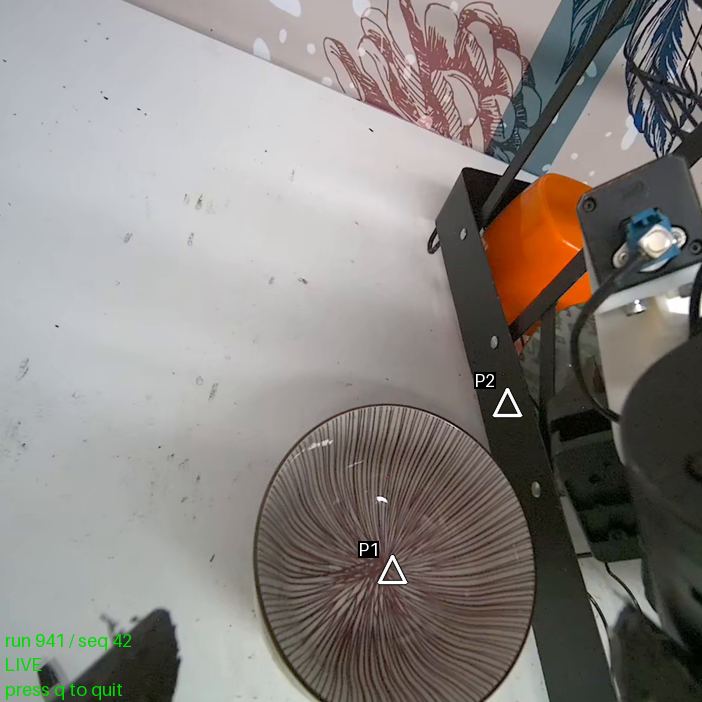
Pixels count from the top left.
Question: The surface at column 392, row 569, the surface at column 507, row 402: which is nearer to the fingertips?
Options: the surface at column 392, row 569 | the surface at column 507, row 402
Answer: the surface at column 392, row 569

